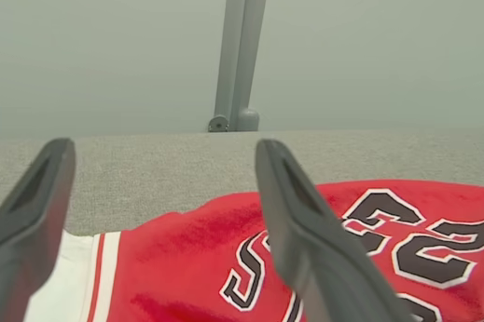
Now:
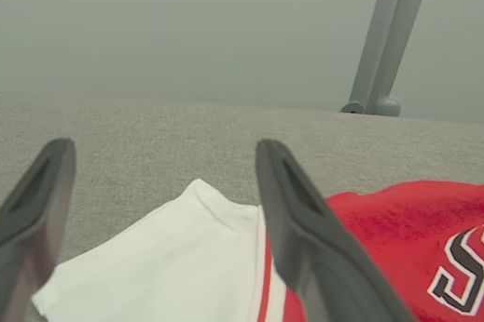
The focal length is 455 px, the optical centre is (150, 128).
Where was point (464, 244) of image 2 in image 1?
[250, 247]
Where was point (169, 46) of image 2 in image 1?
[42, 80]
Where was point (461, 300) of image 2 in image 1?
[244, 297]
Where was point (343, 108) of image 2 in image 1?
[209, 123]
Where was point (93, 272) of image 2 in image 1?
out of view
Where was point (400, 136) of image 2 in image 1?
[230, 152]
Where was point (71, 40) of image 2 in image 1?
out of view
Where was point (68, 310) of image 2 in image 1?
out of view
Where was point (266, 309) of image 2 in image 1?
out of view
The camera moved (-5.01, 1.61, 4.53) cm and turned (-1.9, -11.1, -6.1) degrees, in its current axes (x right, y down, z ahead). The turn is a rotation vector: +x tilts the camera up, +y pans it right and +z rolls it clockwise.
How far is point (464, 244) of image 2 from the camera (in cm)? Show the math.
In image 1: (250, 247)
Lens distortion: too large to triangulate
Depth by eye ≈ 22.5 cm
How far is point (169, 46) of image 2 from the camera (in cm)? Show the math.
In image 1: (42, 80)
Lens distortion: small
Corrected for the turn = (42, 80) rotated by (1.9, 11.1, 6.1) degrees = (138, 60)
Shift in x = 138 − 169 = -31 px
Pixels from centre = 138 − 150 = -12 px
Depth = (focal length × move right − pixels from centre × move ahead) ÷ shift = (455 × (-5.01) − (-12) × 4.53) ÷ (-31) = (-2279.55 − (-54.36)) ÷ (-31) = -2225.19 ÷ (-31) = 71.8 cm
